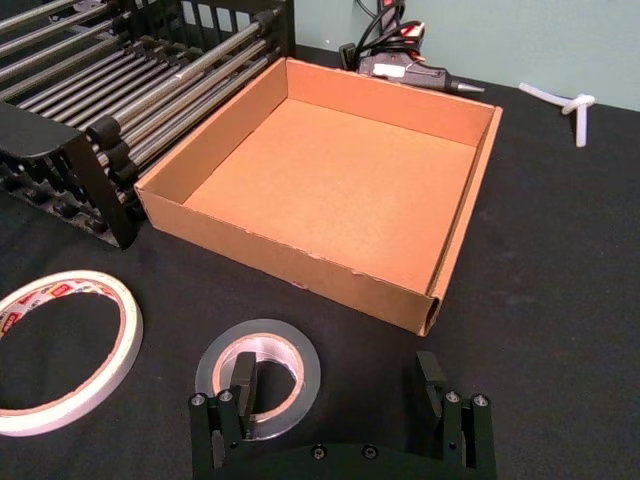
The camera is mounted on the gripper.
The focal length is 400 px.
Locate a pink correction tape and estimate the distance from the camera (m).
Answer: not found
Judge whether the spot at pixel (36,424) lies more than 0.3 m away from the camera. Reply YES or NO.
Answer: NO
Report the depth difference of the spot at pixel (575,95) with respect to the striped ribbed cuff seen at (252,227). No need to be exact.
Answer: striped ribbed cuff not visible
Tell me how far into the scene the spot at pixel (485,34) sits, measured from the camera. No need to be exact.
Answer: 0.38 m
Give a pixel on any silver tape, and its distance along the optical axis in m.
Answer: (304,365), 0.20 m
